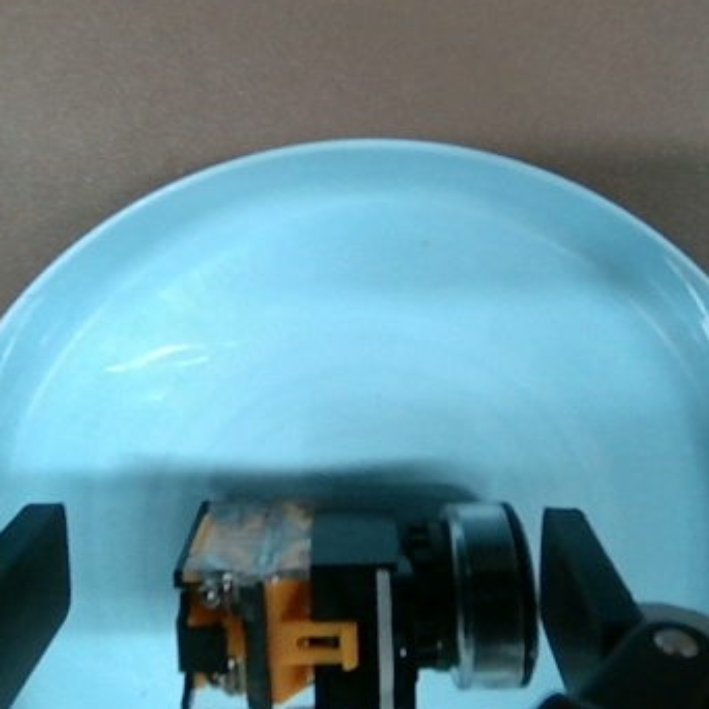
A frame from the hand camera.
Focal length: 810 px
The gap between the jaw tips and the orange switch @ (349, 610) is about 2 cm.
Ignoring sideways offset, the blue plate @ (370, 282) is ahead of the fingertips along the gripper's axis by 1 cm.
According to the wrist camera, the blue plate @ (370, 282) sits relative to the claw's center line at 5 cm up.
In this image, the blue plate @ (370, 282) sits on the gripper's right.
